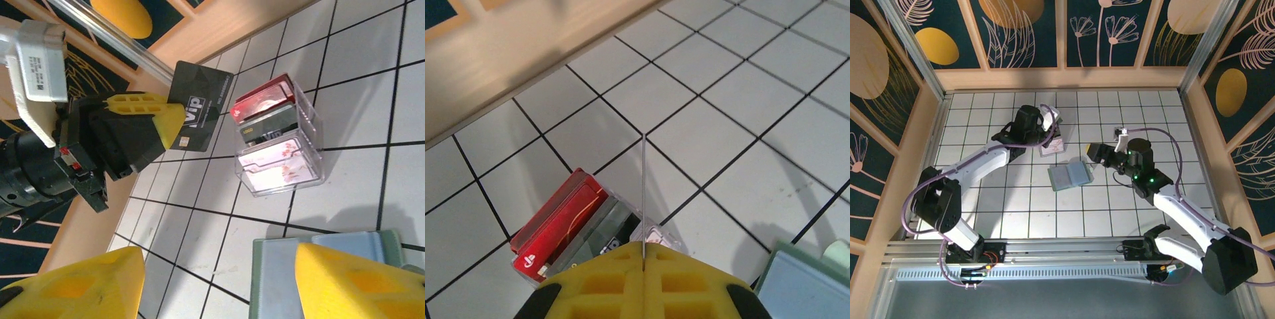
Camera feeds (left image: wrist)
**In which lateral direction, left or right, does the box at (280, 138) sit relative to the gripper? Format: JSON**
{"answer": "right"}

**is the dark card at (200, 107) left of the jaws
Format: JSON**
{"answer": true}

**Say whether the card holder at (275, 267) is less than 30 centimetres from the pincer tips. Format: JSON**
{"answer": true}

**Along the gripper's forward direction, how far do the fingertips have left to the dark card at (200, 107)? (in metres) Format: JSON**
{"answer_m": 0.167}

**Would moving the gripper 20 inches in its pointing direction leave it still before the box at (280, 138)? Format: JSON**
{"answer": false}

